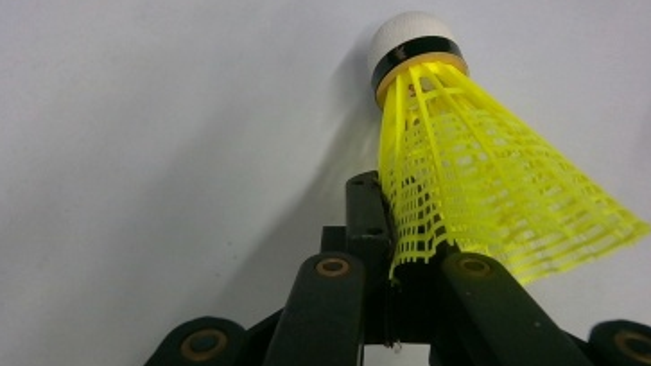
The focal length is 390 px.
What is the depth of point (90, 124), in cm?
11.1
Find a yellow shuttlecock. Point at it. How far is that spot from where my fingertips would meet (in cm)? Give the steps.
Where the fingertips would meet: pixel (377, 218), depth ≈ 11.4 cm
Yellow shuttlecock: pixel (488, 194), depth ≈ 8.4 cm
Forward = object depth - fingertip depth = 8.4 - 11.4 = -3.0 cm
Right of the fingertips ≈ 2.2 cm
Down from the fingertips ≈ -0.7 cm
Straight-line distance = √(forward² + right² + down²) = √((-3.0)² + 2.2² + (-0.7)²) = 3.8 cm
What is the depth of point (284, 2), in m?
0.127
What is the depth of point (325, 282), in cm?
6.9
